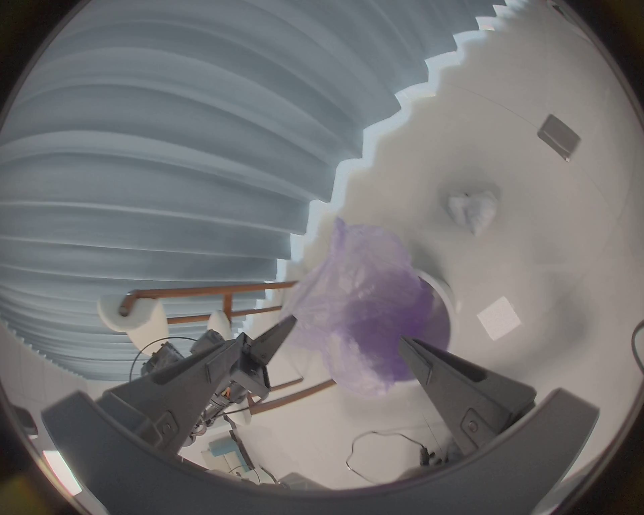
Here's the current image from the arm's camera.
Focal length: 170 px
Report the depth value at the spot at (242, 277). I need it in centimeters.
That's 86.3 cm.
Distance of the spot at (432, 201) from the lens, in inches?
Close to 17.5 in.
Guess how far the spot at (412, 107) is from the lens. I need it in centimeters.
Approximately 46.8 cm.
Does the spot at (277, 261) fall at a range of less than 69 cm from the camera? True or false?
false
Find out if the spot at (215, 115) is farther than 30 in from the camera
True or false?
false
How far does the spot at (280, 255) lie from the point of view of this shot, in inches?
It's 33.9 in away.
